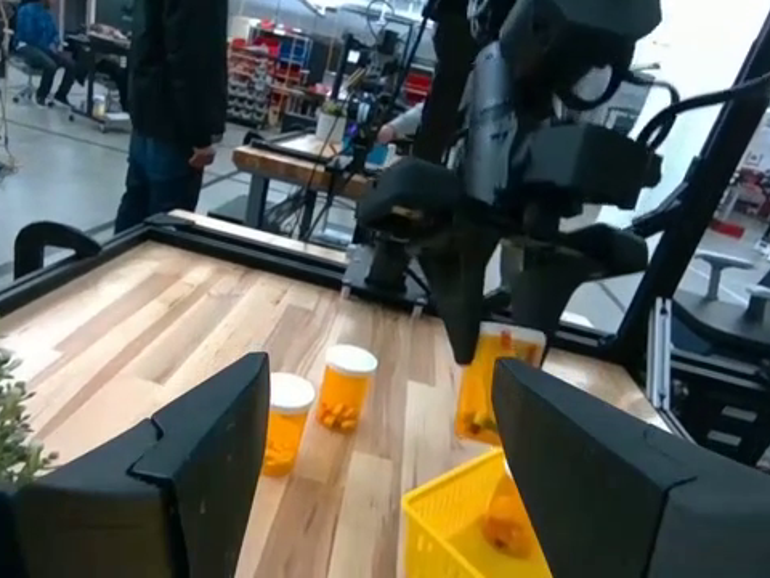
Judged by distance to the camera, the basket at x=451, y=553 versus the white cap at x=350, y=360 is closer.
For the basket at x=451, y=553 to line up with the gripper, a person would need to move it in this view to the left.
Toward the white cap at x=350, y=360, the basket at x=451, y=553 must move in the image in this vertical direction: up.
